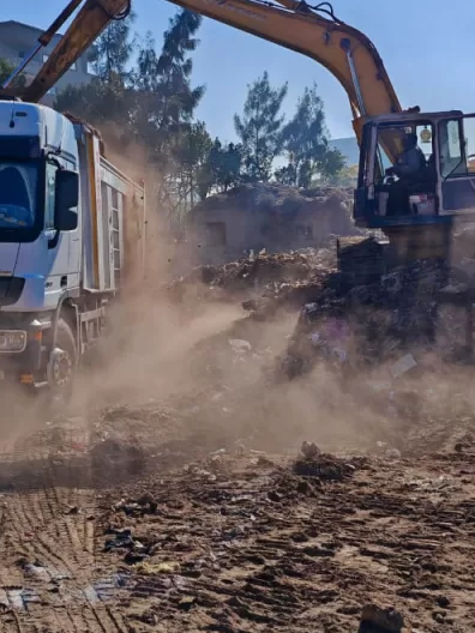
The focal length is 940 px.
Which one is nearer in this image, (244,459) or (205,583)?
(205,583)

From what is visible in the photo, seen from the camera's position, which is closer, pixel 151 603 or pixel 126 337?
pixel 151 603

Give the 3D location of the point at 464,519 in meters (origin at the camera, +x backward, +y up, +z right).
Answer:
(-6.49, -1.35, 1.52)

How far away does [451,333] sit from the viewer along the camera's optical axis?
11.5 m

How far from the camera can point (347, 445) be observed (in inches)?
357

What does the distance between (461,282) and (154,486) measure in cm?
642

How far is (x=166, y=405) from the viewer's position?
10.3 meters

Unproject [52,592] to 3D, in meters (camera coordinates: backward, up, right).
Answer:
(-5.10, -1.47, -0.99)

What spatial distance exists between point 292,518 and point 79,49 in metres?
9.72

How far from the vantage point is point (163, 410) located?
9994 mm

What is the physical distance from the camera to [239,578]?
5.33 meters

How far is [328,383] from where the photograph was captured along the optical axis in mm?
10768

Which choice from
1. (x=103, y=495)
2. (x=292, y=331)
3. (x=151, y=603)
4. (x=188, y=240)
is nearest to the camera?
(x=151, y=603)

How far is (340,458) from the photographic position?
8152 millimetres

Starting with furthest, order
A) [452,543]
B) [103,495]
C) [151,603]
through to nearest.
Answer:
[103,495] > [452,543] > [151,603]

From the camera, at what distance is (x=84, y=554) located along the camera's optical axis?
18.8 ft

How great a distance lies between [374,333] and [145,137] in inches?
1215

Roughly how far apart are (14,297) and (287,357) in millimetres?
4114

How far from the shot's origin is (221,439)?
9.08 meters

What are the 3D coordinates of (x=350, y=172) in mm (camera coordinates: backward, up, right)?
(-64041, 9867, 7716)

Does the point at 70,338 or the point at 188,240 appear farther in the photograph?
the point at 188,240

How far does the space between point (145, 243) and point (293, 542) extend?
1322 centimetres

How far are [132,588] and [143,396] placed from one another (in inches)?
237
